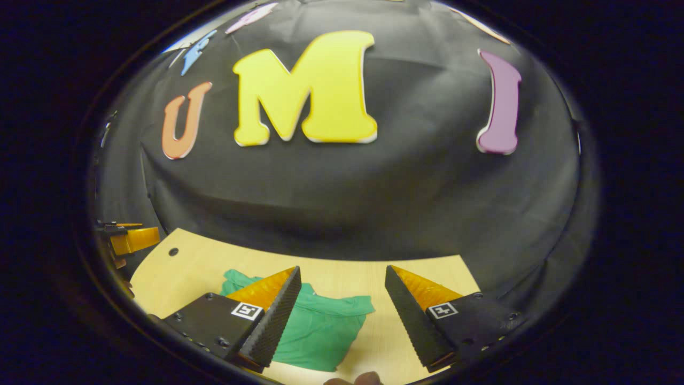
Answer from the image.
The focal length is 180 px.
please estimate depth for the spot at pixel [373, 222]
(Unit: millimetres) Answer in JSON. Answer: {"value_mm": 419}
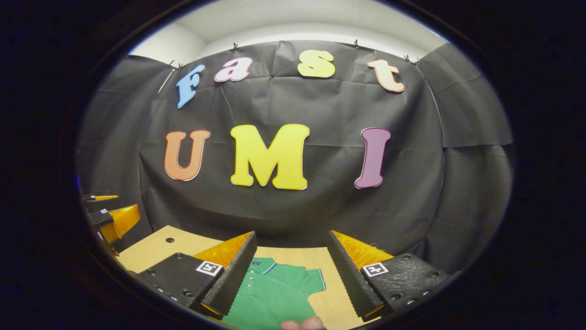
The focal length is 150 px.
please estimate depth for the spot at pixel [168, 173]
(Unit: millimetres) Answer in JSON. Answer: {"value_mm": 591}
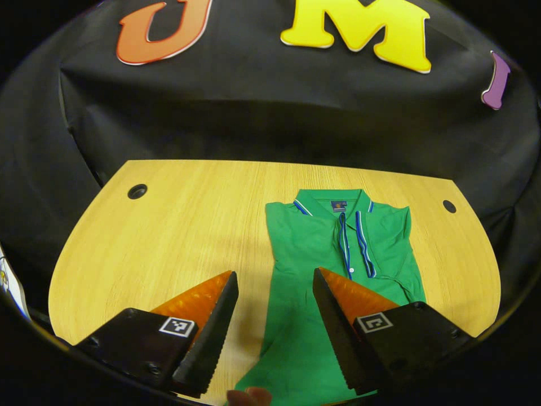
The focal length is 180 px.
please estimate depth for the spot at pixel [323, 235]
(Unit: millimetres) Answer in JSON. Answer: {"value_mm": 303}
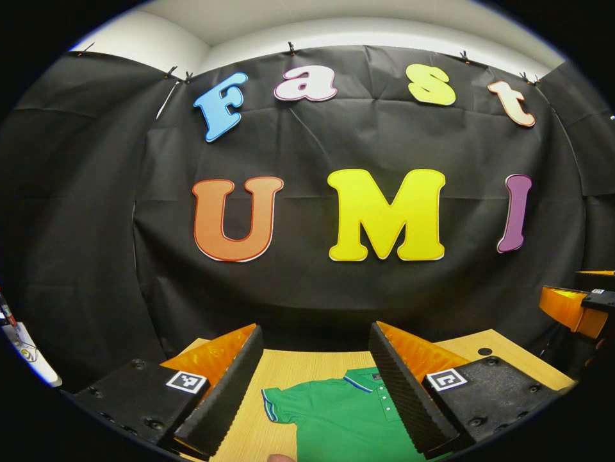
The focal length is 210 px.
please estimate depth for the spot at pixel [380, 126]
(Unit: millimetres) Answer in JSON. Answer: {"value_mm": 477}
